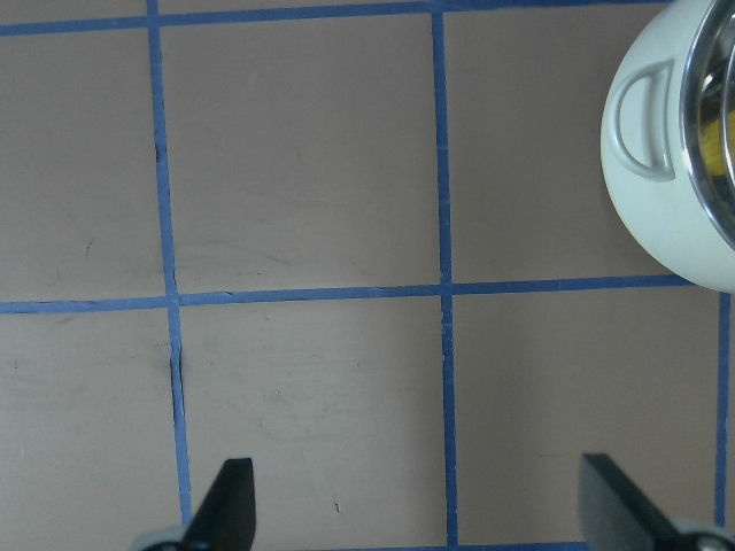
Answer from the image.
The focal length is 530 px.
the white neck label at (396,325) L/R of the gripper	Not in view.
pot position in the image	(660,172)
